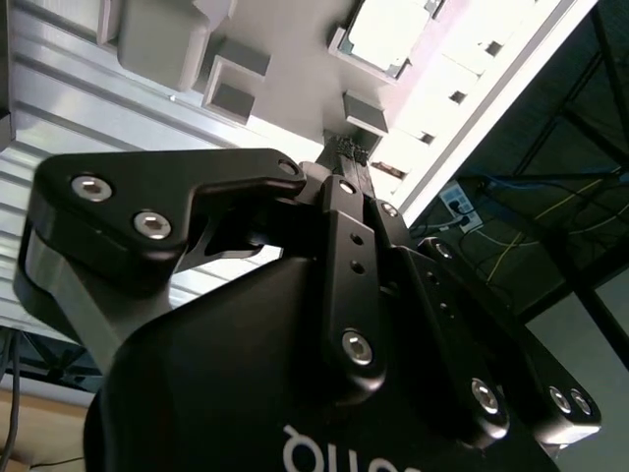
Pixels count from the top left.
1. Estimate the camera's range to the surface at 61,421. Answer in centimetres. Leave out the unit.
91.6
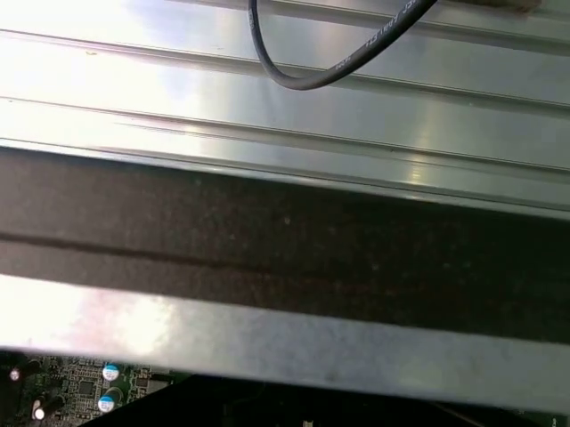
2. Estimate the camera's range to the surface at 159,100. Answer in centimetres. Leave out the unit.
21.3
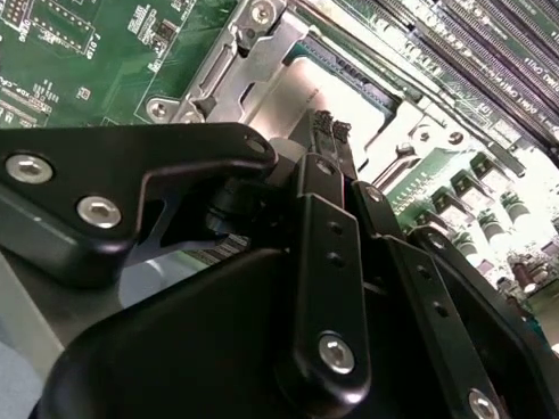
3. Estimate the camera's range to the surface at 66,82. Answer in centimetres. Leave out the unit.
16.7
